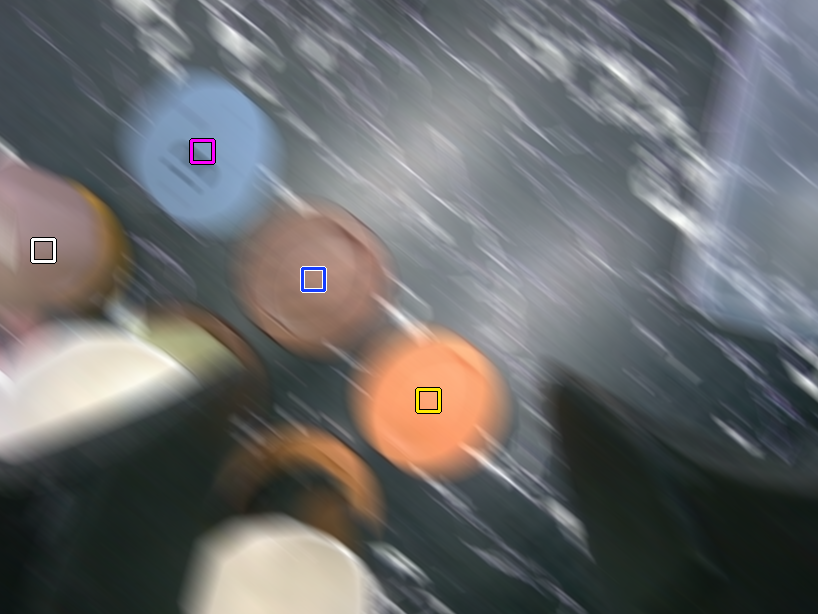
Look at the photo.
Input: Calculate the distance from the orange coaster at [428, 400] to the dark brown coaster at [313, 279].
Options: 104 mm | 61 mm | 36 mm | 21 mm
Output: 104 mm
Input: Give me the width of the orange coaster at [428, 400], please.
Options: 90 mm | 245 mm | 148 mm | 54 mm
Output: 90 mm
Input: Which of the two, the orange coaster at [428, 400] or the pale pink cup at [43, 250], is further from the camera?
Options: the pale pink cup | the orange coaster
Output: the orange coaster
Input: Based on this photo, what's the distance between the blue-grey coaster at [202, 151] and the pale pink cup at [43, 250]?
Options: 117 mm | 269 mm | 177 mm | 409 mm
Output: 117 mm
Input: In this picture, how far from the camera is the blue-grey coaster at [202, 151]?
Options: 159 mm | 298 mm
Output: 298 mm
